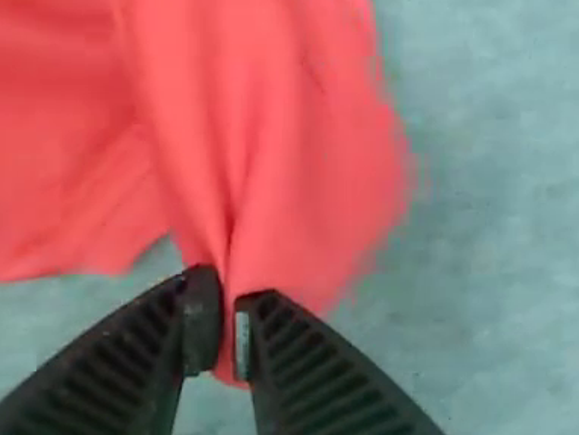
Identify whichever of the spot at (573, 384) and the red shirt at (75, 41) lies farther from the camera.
The spot at (573, 384) is further.

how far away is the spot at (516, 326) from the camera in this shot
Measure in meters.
0.293 meters or so.

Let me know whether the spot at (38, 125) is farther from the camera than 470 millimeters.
No.

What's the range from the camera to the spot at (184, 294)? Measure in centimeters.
12.6 centimeters, roughly.

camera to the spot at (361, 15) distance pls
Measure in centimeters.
20.8 centimeters or so.

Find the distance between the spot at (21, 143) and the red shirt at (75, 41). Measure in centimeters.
About 3.6 centimeters.

